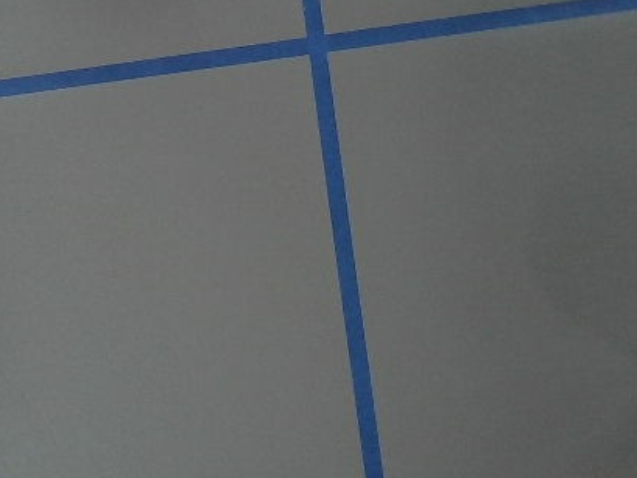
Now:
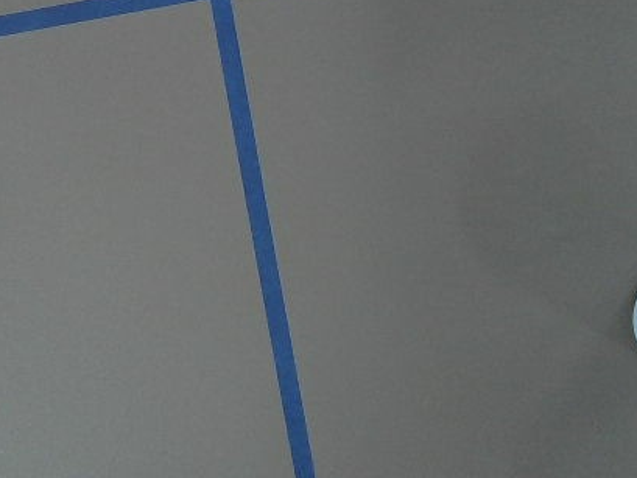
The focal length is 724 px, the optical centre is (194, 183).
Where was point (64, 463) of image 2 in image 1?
[157, 461]
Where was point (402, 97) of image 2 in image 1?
[478, 148]
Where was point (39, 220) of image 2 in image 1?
[149, 241]
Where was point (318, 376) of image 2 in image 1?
[392, 397]
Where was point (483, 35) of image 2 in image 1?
[554, 96]
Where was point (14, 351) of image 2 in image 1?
[120, 356]
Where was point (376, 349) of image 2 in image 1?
[446, 376]
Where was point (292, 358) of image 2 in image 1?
[368, 379]
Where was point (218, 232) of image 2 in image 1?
[307, 261]
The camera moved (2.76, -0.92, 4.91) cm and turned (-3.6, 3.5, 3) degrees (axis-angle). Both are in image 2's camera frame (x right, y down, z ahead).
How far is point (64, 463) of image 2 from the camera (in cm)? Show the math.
Match in image 1: (157, 461)
Lens distortion: small
Corrected for the turn = (157, 461) rotated by (3.6, -3.5, -3) degrees = (127, 414)
Parallax in x = 127 - 64 = 63 px
Pixels from centre = 127 - 194 = -67 px
Depth = (focal length * move right - pixels from centre * move ahead) / parallax = (724 * 2.76 - (-67) * 4.91) / 63 = (1998.24 - (-328.97)) / 63 = 2327.21 / 63 = 36.9 cm
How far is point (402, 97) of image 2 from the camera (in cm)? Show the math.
Match in image 1: (478, 148)
Lens distortion: small
Corrected for the turn = (478, 148) rotated by (3.6, -3.5, -3) degrees = (426, 90)
Parallax in x = 426 - 402 = 24 px
Pixels from centre = 426 - 194 = 232 px
Depth = (focal length * move right - pixels from centre * move ahead) / parallax = (724 * 2.76 - 232 * 4.91) / 24 = (1998.24 - 1139.12) / 24 = 859.12 / 24 = 35.8 cm
